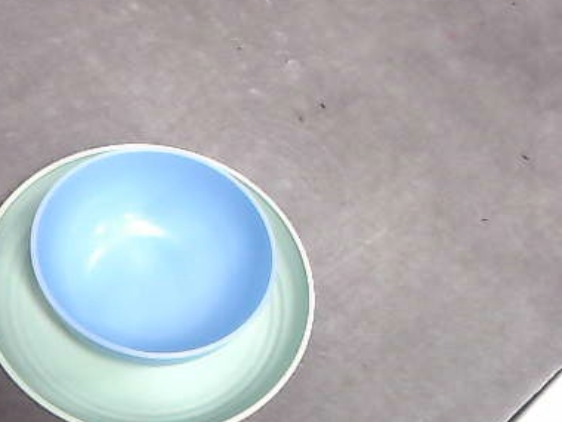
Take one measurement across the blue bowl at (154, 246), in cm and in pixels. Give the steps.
Real span ≈ 13.4 cm
Opposite edges: (82, 165), (222, 341)
Apparent span = √((222 - 82)² + (341 - 165)²) = 225 px
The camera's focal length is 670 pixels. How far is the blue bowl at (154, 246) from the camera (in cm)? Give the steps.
Distance = focal length × real span / apparent span = 670 × 13.4 / 225 = 39.9 cm
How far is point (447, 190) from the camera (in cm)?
49.9
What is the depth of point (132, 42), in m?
0.52
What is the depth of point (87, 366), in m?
0.39
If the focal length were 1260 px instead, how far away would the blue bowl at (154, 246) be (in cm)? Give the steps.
Distance = focal length × real span / apparent span = 1260 × 13.4 / 225 = 75.0 cm
